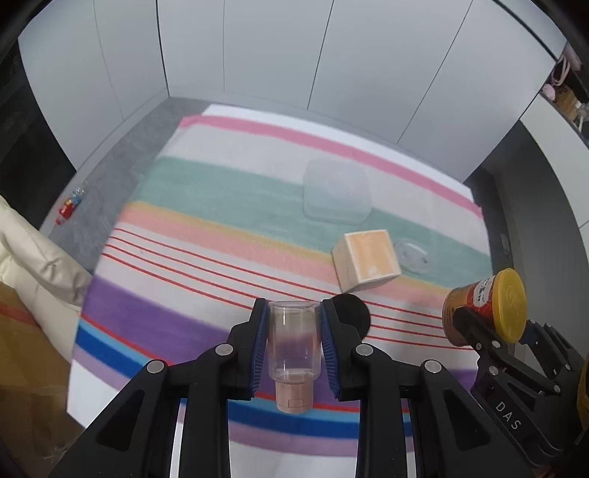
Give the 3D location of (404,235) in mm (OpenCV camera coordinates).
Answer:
(148, -6, 284)

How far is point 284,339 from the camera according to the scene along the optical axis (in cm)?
11.4

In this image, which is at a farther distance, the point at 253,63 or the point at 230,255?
the point at 253,63

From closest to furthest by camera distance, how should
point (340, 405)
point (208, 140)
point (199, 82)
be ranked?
point (340, 405)
point (208, 140)
point (199, 82)

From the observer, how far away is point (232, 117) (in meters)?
0.344

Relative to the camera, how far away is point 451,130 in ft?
2.590

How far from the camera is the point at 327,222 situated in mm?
273

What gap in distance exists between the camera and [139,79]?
0.792 metres

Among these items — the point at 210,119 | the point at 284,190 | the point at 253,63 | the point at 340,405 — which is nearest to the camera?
the point at 340,405

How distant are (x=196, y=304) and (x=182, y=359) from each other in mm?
58

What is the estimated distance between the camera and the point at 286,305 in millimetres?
121

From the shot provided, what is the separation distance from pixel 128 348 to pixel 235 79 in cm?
121.8

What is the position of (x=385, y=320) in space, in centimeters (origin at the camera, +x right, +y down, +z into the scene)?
(10.1, 8.9, 22.9)

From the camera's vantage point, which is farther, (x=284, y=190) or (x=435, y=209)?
(x=435, y=209)

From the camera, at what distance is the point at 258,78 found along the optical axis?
0.918m

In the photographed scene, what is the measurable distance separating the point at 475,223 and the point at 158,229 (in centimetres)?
50.1

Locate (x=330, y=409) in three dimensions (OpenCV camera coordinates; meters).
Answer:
(0.036, 0.167, 0.179)

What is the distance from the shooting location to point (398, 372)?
0.217 feet

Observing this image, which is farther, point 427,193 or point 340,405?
point 427,193

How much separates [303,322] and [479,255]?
35.6cm

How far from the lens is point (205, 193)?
267mm

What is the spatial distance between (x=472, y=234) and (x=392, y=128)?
82.2cm

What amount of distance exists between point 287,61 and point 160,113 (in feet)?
2.511
